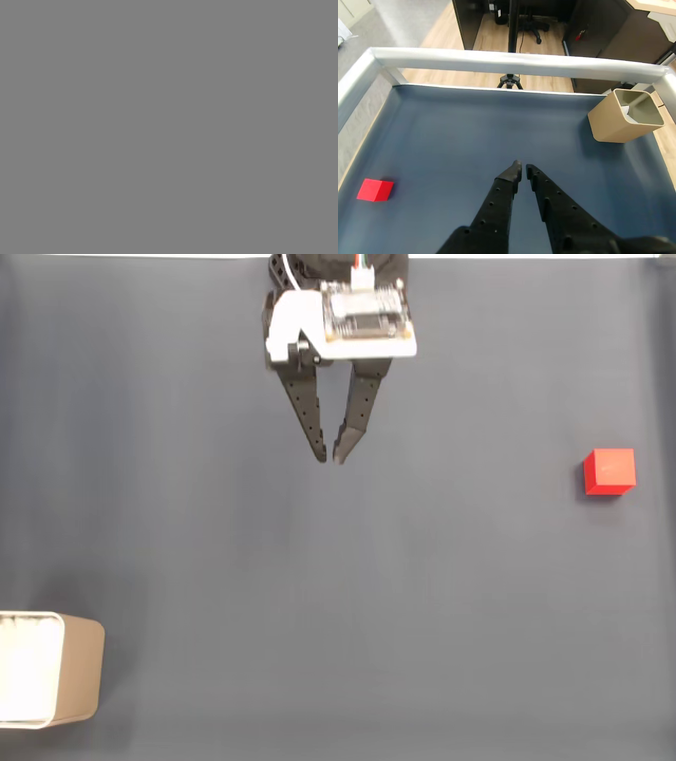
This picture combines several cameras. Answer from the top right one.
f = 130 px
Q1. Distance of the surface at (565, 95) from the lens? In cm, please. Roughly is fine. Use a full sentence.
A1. Measured from the camera, the surface at (565, 95) is 31 cm away.

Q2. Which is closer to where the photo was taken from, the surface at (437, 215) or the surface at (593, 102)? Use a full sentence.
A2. In this photo, of the surface at (437, 215) and the surface at (593, 102), the one closer to the camera is the surface at (437, 215).

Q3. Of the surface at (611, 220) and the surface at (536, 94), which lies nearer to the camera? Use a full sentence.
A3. Weighing the surface at (611, 220) against the surface at (536, 94) for camera distance, the nearer is the surface at (611, 220).

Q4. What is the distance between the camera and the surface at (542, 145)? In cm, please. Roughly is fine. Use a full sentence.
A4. The surface at (542, 145) sits 26 cm from the camera.

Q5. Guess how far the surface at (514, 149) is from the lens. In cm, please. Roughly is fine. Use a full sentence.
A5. The surface at (514, 149) sits 25 cm from the camera.

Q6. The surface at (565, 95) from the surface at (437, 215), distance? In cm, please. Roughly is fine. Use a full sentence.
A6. The distance of the surface at (565, 95) from the surface at (437, 215) is about 35 cm.

